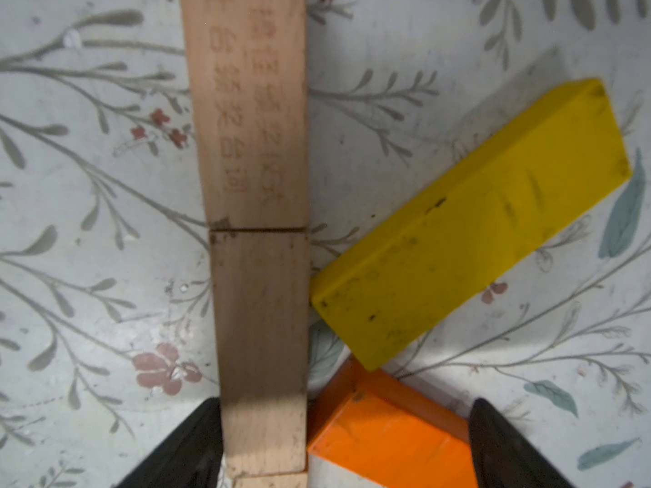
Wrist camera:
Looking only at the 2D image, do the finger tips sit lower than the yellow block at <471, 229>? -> yes
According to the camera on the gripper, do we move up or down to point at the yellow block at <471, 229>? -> up
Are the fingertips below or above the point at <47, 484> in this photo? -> above
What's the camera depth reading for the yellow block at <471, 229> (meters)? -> approximately 0.083 metres
